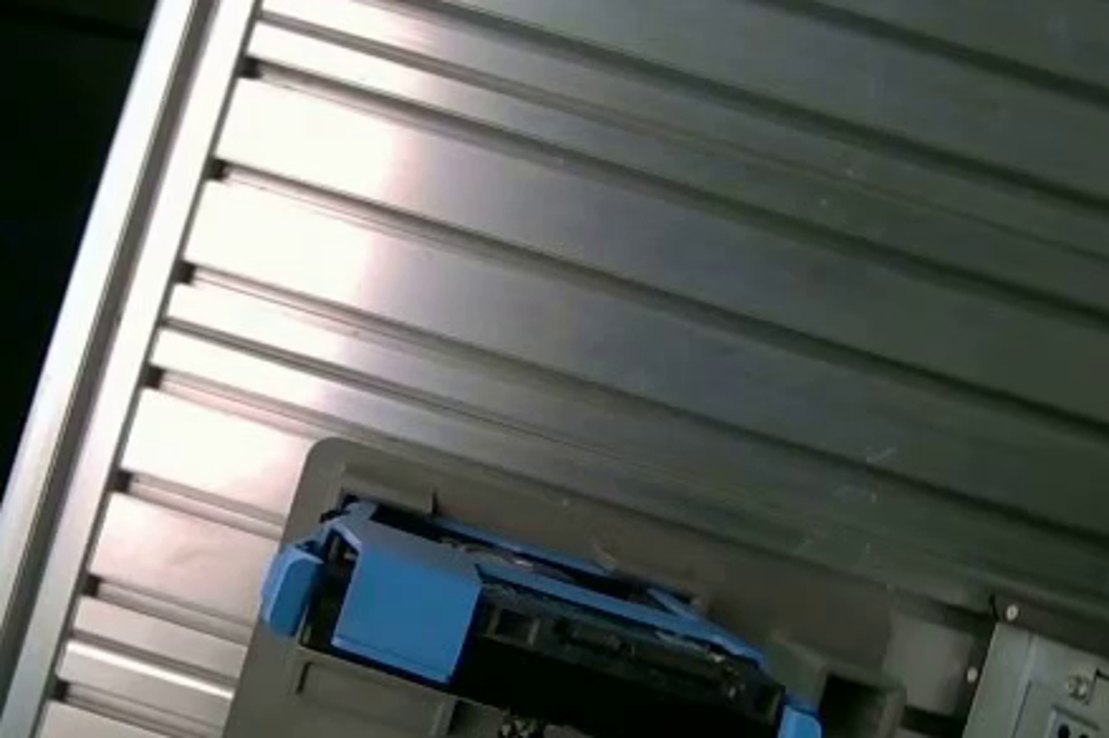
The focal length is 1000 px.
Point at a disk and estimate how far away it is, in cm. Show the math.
Location: (536, 643)
Edges: (280, 553), (819, 726)
Span in pixels = √((819 − 280)² + (726 − 553)²) = 566 px
Actual span ≈ 11.3 cm
Distance = focal length × actual span ÷ span in pixels = 1000 × 11.3 ÷ 566 = 20.0 cm
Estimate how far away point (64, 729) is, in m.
0.361
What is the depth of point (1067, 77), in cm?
36.3
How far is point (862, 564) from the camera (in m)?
0.360
